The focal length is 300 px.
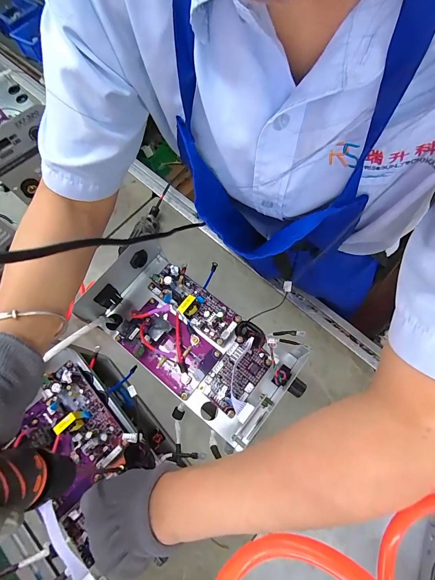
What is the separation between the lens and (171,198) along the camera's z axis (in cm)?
70.3

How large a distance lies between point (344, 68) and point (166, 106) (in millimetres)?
154

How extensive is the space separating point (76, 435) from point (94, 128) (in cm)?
36.1

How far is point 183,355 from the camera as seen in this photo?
1.397 ft

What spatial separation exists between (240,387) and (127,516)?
0.19m

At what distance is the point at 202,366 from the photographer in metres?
0.42

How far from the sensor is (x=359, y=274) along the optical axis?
51.2 centimetres

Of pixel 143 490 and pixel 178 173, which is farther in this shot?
pixel 178 173

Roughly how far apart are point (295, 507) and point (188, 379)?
25.3 centimetres

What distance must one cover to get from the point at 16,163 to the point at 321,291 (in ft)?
2.05

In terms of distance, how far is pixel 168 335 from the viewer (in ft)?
1.42

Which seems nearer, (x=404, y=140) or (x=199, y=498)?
(x=404, y=140)

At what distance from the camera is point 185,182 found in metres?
0.71

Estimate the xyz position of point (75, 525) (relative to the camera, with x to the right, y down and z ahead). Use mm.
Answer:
(-169, 281, 356)

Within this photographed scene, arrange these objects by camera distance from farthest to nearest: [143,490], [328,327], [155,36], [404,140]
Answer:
[328,327] → [143,490] → [155,36] → [404,140]

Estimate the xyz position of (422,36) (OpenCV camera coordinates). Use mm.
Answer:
(93, -115, 136)

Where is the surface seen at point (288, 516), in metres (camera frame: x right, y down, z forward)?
(0.045, 0.143, 0.189)

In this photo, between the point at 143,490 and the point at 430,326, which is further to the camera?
the point at 143,490

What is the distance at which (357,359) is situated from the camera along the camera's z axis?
21.98 inches

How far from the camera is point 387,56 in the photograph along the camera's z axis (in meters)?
0.15

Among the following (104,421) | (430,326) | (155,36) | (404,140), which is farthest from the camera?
(104,421)

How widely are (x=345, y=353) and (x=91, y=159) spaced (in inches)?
20.40

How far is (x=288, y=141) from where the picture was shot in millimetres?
220
